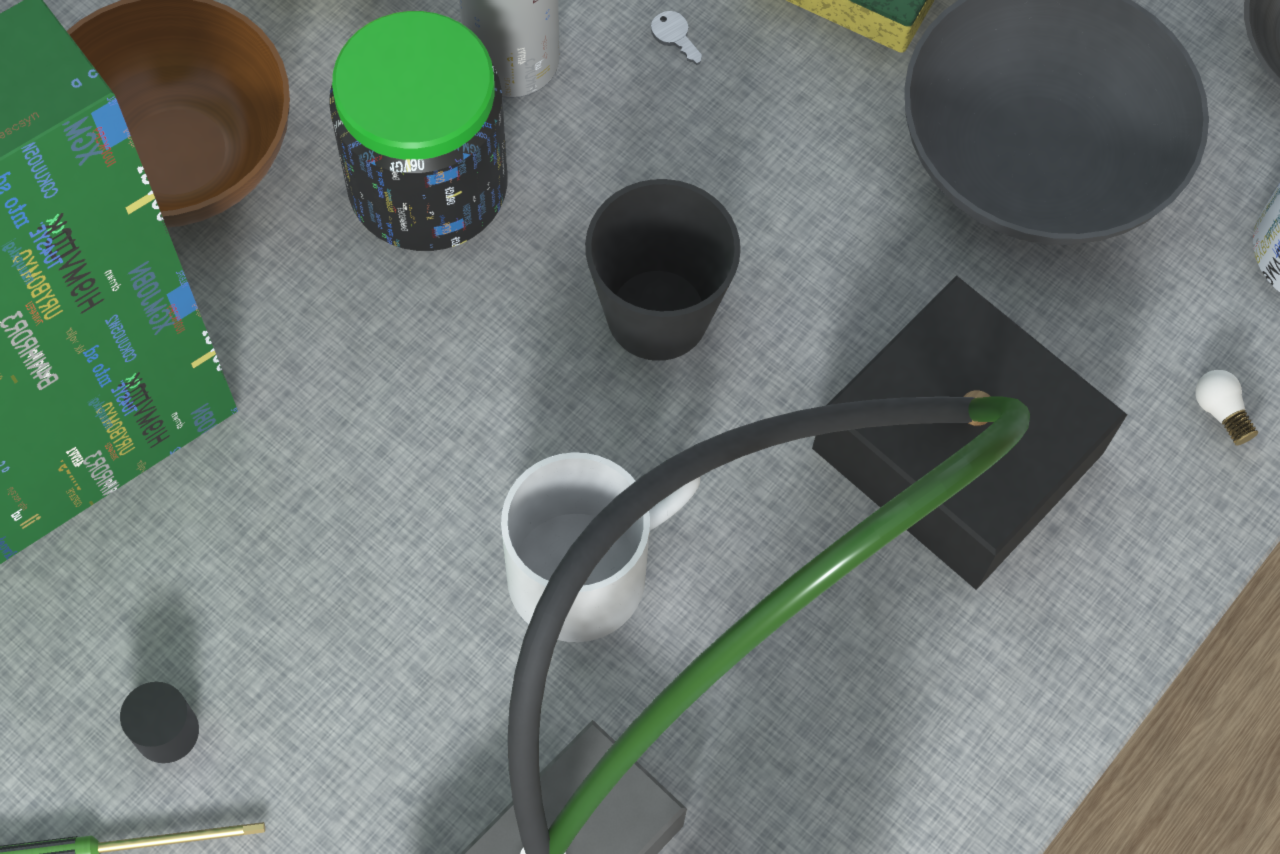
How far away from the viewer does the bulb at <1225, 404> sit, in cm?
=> 105.9
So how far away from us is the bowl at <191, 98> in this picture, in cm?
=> 113.0
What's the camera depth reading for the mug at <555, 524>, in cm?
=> 104.0
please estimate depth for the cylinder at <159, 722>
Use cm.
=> 96.5
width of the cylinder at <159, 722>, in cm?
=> 3.1
